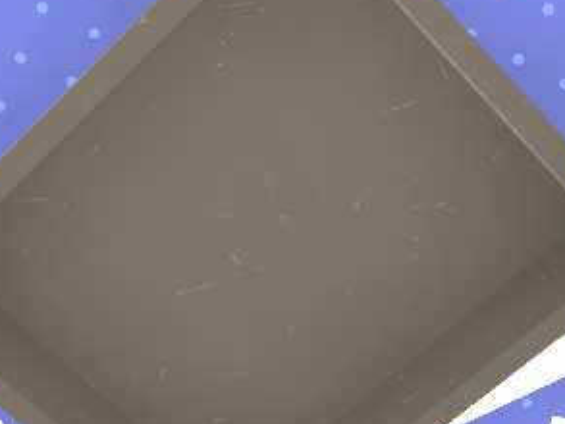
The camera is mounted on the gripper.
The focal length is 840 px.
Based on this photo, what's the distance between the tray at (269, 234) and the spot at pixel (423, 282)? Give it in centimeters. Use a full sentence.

The distance separating the tray at (269, 234) and the spot at pixel (423, 282) is roughly 4.5 centimeters.

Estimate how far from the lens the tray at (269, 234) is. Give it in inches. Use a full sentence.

The z-distance from the camera to the tray at (269, 234) is 9.0 inches.

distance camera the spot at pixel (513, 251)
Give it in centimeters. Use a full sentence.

Seen from the camera, the spot at pixel (513, 251) lies at a depth of 23.2 centimeters.

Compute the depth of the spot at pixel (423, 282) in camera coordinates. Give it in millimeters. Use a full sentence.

Relative to the camera, the spot at pixel (423, 282) sits at a depth of 234 millimeters.

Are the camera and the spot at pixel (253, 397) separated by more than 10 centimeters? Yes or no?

Yes

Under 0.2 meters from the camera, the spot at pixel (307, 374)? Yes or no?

No

